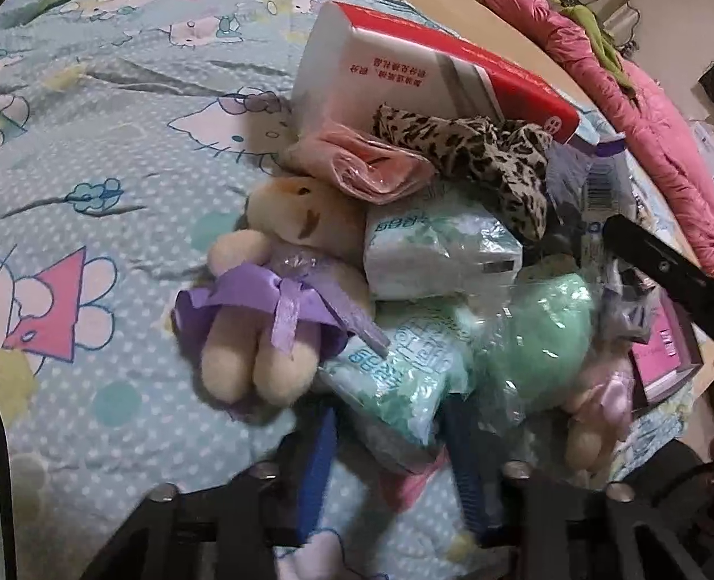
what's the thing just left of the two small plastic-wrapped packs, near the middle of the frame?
a plush doll in a purple skirt
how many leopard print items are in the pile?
There is one leopard print item.
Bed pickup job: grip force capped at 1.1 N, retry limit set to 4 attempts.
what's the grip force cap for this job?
1.1 N
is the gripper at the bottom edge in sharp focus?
No, the gripper at the bottom looks blurry.
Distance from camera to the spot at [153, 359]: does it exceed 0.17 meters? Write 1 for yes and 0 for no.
0
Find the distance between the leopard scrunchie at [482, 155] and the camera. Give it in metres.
0.115 meters
